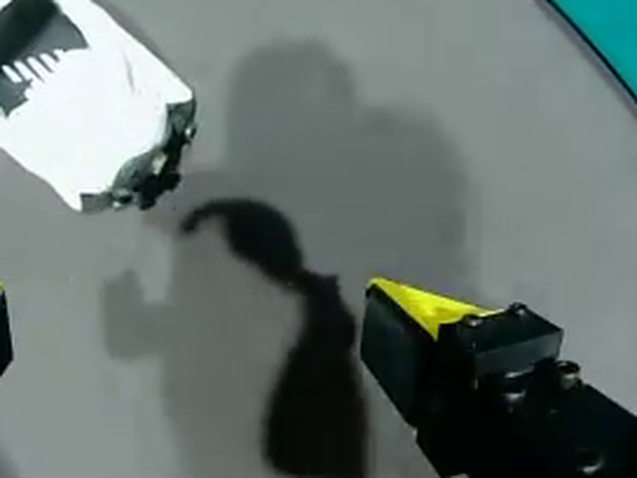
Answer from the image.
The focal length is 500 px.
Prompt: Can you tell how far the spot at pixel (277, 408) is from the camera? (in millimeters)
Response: 282 mm

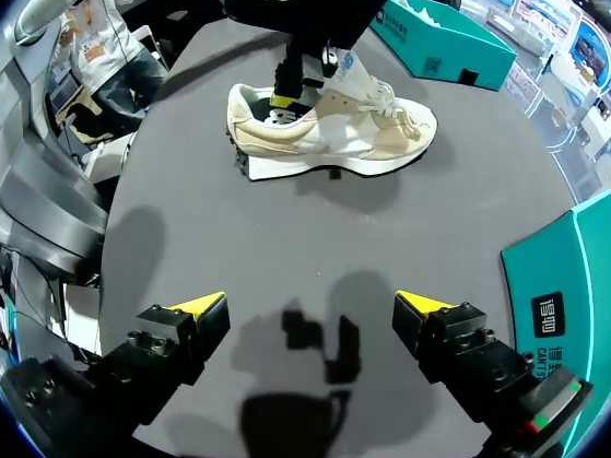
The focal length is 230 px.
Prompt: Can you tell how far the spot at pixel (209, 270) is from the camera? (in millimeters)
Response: 264 mm

